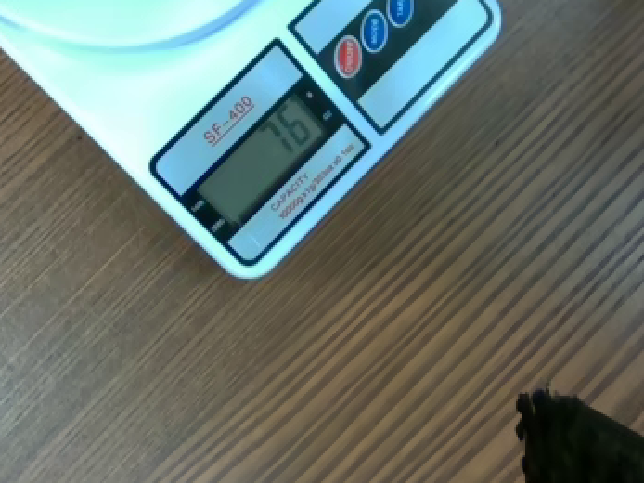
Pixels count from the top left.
Where along the depth axis is the scale, counting from the camera? I need it in millimetres. Number only.
221
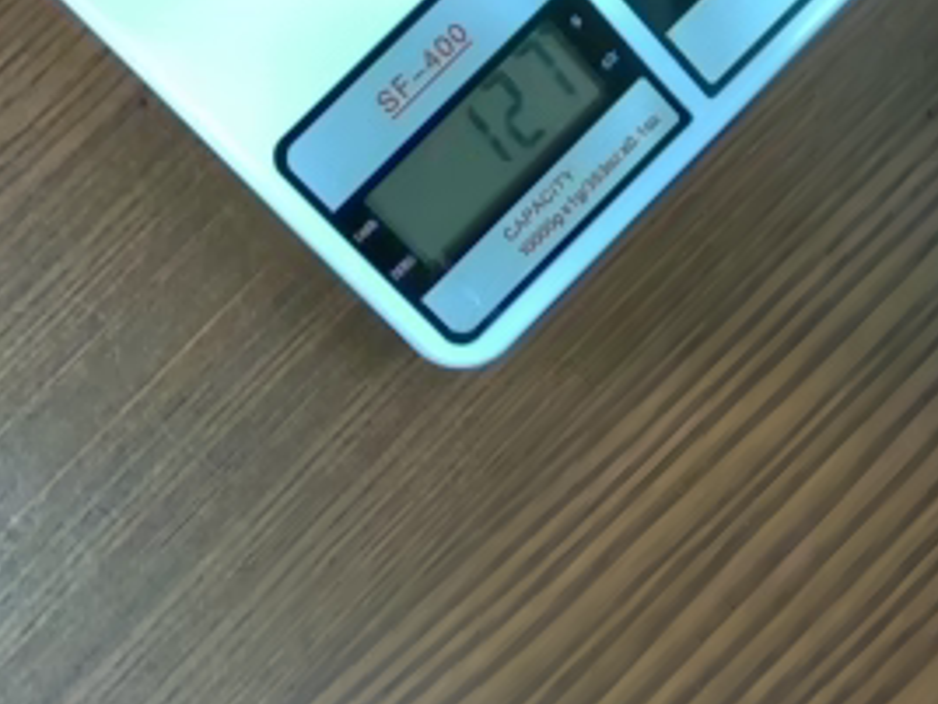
Where along the depth axis is the display at column 537, row 92, counting from the camera? I need it in millimetres. Number only.
228
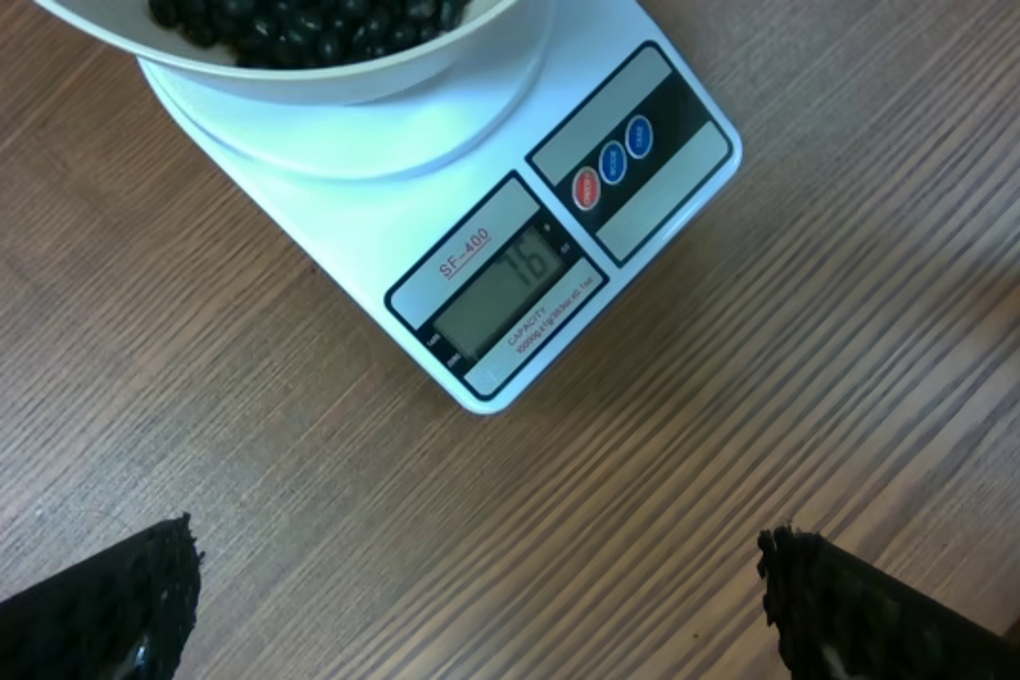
Where along the depth axis is the scale, counting from the camera? I need it in millimetres. Number only.
221
